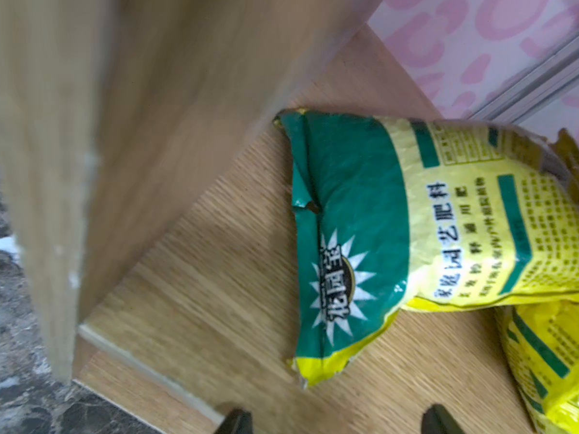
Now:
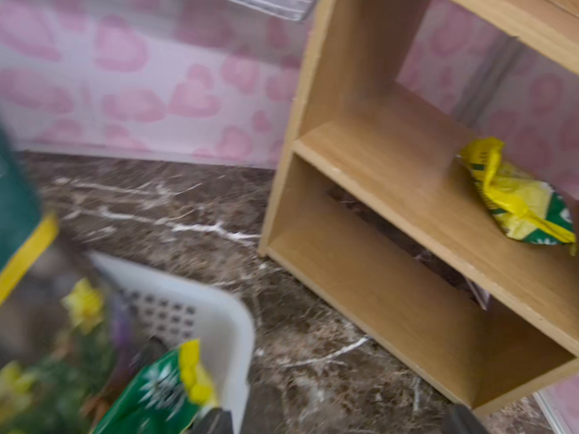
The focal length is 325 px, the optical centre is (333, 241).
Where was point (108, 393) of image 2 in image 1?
out of view
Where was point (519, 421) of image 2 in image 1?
out of view
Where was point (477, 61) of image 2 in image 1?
[523, 64]
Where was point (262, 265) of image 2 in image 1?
hidden
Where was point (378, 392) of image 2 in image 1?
out of view
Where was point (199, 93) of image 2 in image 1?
out of view
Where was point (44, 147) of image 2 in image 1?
out of view
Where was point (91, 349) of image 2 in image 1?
out of view
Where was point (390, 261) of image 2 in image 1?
hidden
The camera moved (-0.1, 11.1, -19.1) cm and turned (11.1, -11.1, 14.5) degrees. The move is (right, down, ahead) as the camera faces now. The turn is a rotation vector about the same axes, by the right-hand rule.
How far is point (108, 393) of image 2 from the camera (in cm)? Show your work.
In image 1: out of view, so can't triangulate
Depth by eye ≈ 18.2 cm
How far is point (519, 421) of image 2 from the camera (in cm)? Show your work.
In image 1: out of view, so can't triangulate
Depth by eye ≈ 41.2 cm
